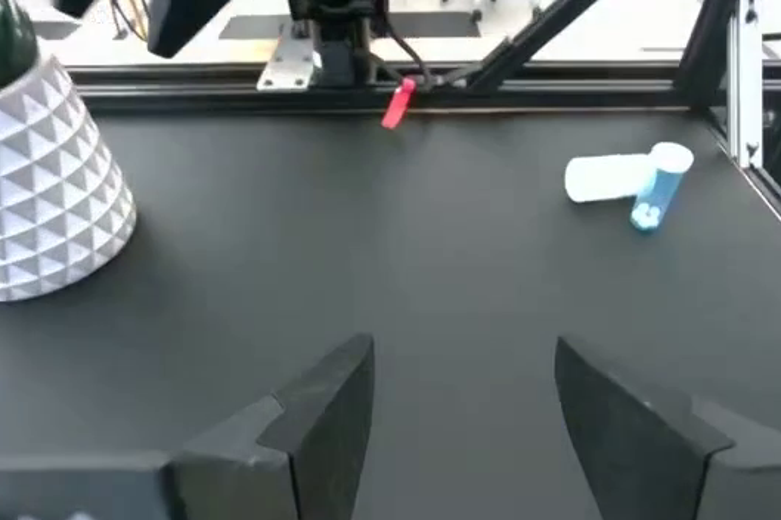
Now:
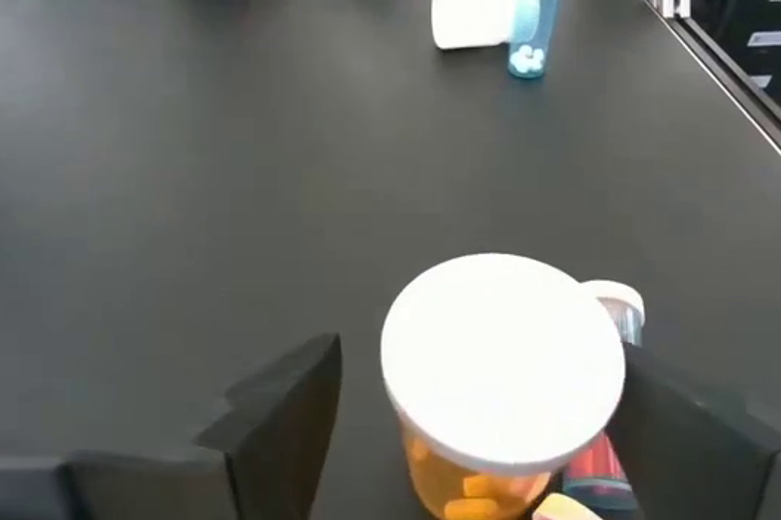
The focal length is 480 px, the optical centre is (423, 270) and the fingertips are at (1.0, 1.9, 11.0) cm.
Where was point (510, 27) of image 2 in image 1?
[629, 185]
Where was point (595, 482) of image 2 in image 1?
out of view
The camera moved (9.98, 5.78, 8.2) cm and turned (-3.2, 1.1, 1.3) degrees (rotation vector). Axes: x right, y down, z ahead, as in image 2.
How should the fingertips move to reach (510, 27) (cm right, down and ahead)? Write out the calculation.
In image 1: (629, 185)
Lens distortion: small
Corrected for the turn = (629, 185) rotated by (3.2, -1.1, -1.3) degrees = (618, 153)
Shift in y = 153 - 27 = 126 px
Pixels from centre = 153 - 270 = -117 px
Depth = (focal length * move down - pixels from centre * move ahead) / shift = (480 * 5.78 - (-117) * 8.2) / 126 = (2774.4 - (-959.4)) / 126 = 3733.8 / 126 = 29.6 cm
Right of the camera = (x - centre x) * depth / focal length = (510 - 423) * 29.6 / 480 = 5.4 cm
Down from the camera = (y - centre y) * depth / focal length = (27 - 270) * 29.6 / 480 = -15.0 cm
From the fingertips = (right, down, depth) - fingertips = (5.4, -15.0, 29.6) - (1.0, 1.9, 11.0) = (4.4, -16.9, 18.6) cm
Would the fingertips close on that exact spot? no
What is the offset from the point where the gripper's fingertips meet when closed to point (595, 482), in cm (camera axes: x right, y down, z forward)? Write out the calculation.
In image 1: out of view, so can't triangulate
Depth ≈ 12.2 cm
Right of the camera = (x - centre x) * depth / focal length = (595 - 423) * 12.2 / 480 = 4.4 cm
Down from the camera = (y - centre y) * depth / focal length = (482 - 270) * 12.2 / 480 = 5.4 cm
From the fingertips = (right, down, depth) - fingertips = (4.4, 5.4, 12.2) - (1.0, 1.9, 11.0) = (3.4, 3.5, 1.2) cm
Would the fingertips close on that exact spot? no
